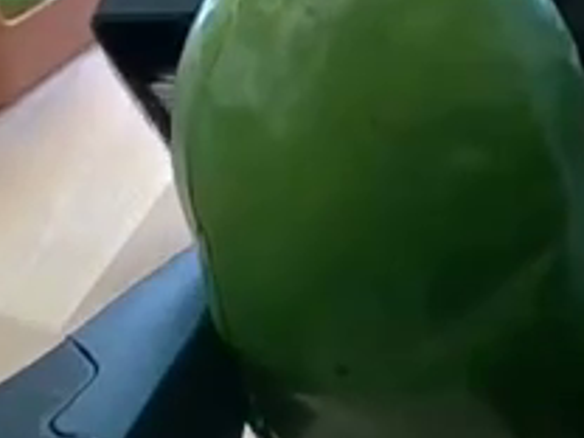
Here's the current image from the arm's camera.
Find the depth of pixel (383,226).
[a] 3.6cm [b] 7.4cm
b

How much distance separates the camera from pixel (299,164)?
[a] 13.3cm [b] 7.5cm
b

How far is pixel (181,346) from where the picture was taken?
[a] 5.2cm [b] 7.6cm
b

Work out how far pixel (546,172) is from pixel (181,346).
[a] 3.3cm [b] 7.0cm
a

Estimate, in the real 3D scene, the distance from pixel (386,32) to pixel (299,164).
1.3cm.

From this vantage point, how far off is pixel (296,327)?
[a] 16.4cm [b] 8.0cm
b

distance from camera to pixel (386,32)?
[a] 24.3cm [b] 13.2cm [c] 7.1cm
c

